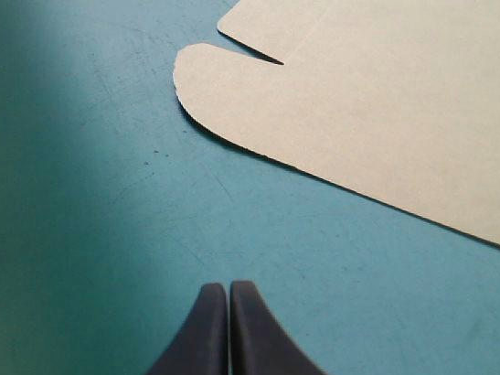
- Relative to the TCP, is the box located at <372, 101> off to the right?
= Yes.
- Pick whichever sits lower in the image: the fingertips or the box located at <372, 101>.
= The fingertips.
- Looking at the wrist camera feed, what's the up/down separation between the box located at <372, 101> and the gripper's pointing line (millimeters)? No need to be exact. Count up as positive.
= 17
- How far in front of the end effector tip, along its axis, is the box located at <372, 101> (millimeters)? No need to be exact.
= 247
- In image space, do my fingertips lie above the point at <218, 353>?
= Yes.
